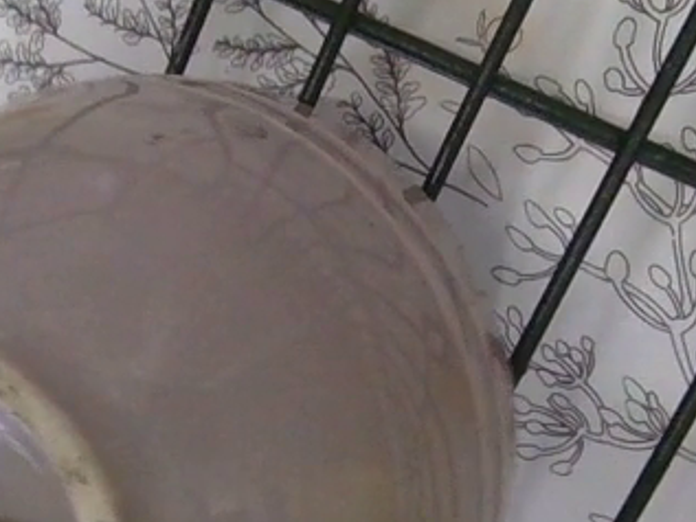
The distance between the camera and the spot at column 124, row 165 comes out to ten centimetres.
From the lens, the spot at column 295, row 354 is about ten centimetres away.
Taking the spot at column 60, row 490 as the reference, the spot at column 560, row 435 is farther away by eight centimetres.
The distance between the camera and the spot at column 306, row 336 comes out to ten centimetres.
